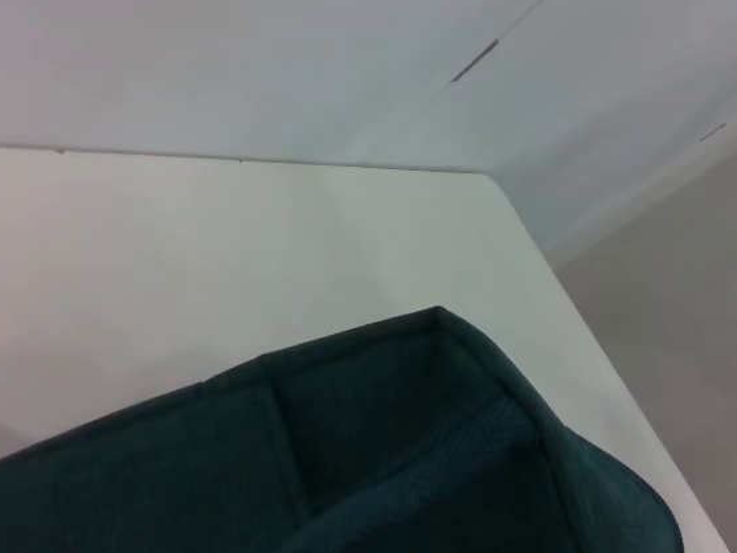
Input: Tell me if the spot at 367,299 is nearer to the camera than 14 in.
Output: Nope
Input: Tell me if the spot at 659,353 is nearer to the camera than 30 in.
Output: Nope
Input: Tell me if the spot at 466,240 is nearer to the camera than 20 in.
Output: Nope
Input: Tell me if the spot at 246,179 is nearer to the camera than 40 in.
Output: Yep
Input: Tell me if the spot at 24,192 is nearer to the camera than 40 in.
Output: Yep
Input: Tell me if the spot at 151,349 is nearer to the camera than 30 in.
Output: Yep
